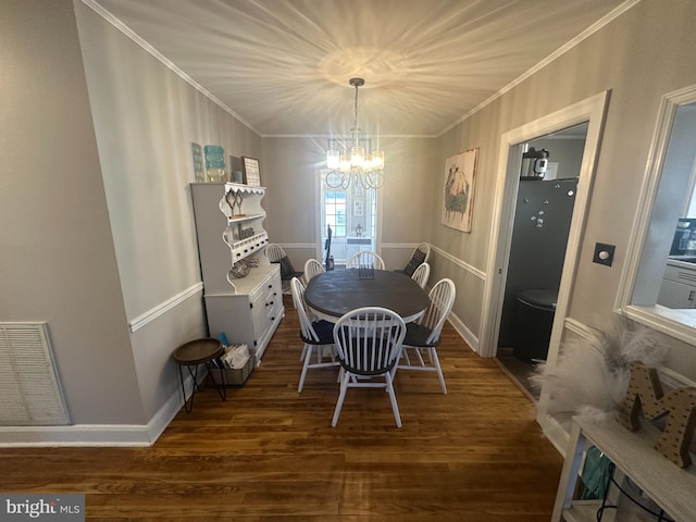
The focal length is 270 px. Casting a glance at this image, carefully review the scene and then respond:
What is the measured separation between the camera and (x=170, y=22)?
1.49m

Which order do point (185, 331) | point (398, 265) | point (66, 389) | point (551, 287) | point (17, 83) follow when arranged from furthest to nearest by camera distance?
point (398, 265) → point (551, 287) → point (185, 331) → point (66, 389) → point (17, 83)

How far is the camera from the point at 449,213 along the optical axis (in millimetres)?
3699

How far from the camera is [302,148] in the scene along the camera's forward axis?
443 cm

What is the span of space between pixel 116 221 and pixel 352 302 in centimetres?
156

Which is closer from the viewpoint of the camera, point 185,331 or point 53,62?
point 53,62

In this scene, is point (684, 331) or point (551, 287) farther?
point (551, 287)

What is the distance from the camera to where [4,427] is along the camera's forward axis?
1.74 metres

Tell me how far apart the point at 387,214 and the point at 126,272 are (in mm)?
3728

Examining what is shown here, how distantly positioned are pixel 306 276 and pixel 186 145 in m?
1.56

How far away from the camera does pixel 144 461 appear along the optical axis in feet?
5.50

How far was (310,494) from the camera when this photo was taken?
1500 millimetres

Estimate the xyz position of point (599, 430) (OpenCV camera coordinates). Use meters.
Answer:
(1.02, 0.68, 1.11)

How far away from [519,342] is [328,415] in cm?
199

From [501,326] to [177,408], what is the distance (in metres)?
3.02

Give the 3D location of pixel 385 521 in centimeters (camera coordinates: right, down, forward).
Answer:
(19, 130, 137)

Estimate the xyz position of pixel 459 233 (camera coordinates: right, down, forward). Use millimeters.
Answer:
(1389, -346, 3426)

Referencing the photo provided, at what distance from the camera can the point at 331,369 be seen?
262 cm

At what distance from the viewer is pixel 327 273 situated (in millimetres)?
2943

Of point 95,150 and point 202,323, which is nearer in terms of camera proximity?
point 95,150

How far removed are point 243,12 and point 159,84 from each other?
882 millimetres

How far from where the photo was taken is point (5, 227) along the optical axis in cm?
146

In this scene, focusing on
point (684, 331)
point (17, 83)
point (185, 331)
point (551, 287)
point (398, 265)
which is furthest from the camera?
point (398, 265)
